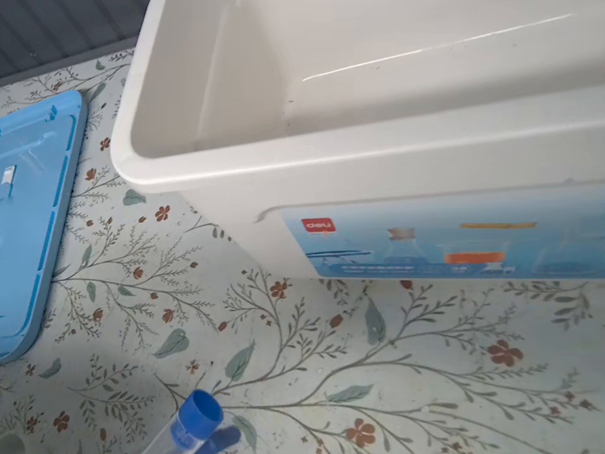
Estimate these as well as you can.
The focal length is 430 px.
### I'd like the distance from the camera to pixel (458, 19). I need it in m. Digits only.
0.376

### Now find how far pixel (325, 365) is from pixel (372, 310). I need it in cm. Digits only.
4.7

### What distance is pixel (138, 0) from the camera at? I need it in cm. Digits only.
54.2

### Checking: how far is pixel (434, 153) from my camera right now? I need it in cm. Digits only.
16.1

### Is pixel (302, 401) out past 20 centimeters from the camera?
Yes

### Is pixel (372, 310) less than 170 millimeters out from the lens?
No

